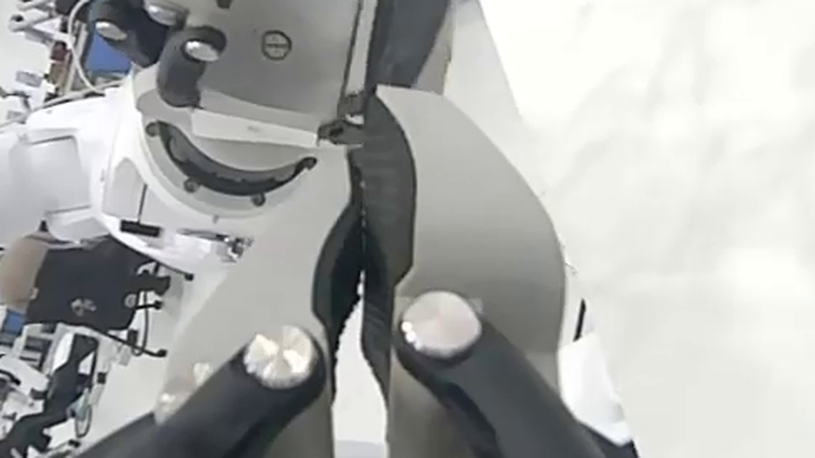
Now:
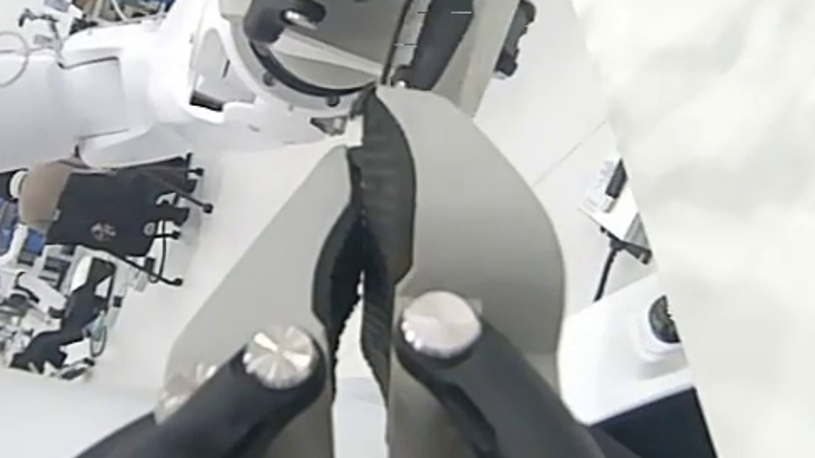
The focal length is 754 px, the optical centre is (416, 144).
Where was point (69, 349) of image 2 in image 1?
[53, 432]
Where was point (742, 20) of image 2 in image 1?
[653, 81]
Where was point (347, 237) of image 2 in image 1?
on the gripper
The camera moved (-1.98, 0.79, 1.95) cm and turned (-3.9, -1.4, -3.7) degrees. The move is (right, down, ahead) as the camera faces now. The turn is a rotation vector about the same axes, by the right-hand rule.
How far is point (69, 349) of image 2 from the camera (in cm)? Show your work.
In image 1: (53, 432)
Lens distortion: small
Corrected for the turn = (53, 432) rotated by (3.9, 1.4, 3.7) degrees = (68, 349)
Disparity in x = 68 - 69 = -1 px, too small to triangulate
Depth ≈ 351.1 cm
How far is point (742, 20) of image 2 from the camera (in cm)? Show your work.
In image 1: (653, 81)
Lens distortion: small
Corrected for the turn = (653, 81) rotated by (3.9, 1.4, 3.7) degrees = (681, 45)
Disparity in x = 681 - 742 = -61 px
Pixels from centre = 681 - 416 = 265 px
Depth = (focal length × move right - pixels from centre × move ahead) / disparity = (754 × (-1.98) - 265 × 1.95) / (-61) = (-1492.92 - 516.75) / (-61) = -2009.67 / (-61) = 32.9 cm
